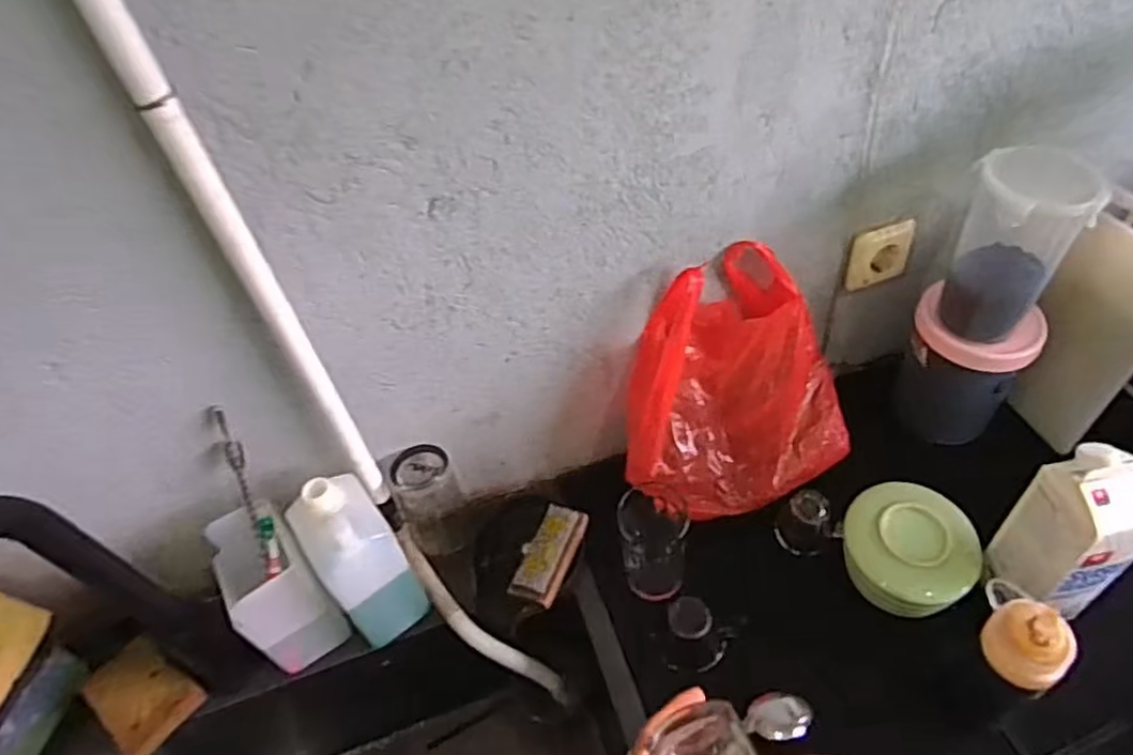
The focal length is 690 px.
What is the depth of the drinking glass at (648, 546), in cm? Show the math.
Edges: (652, 499), (643, 600)
Real span ≈ 10.6 cm
Span in pixels = sqrt((652 - 643)^2 + (600 - 499)^2) = 101 px
Depth = focal length * real span / span in pixels = 690 * 10.6 / 101 = 72.4 cm
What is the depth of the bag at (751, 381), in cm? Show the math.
Edges: (739, 241), (739, 516)
Real span ≈ 29.3 cm
Span in pixels = 516 - 241 = 275 px
Depth = focal length * real span / span in pixels = 690 * 29.3 / 275 = 73.5 cm
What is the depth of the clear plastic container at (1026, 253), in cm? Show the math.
Edges: (1073, 153), (947, 329)
Real span ≈ 21.9 cm
Span in pixels = sqrt((1073 - 947)^2 + (329 - 153)^2) = 216 px
Depth = focal length * real span / span in pixels = 690 * 21.9 / 216 = 70.0 cm
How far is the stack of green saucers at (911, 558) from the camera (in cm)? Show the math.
Edges: (842, 550), (983, 550)
Real span ≈ 14.9 cm
Span in pixels = 983 - 842 = 141 px
Depth = focal length * real span / span in pixels = 690 * 14.9 / 141 = 72.9 cm
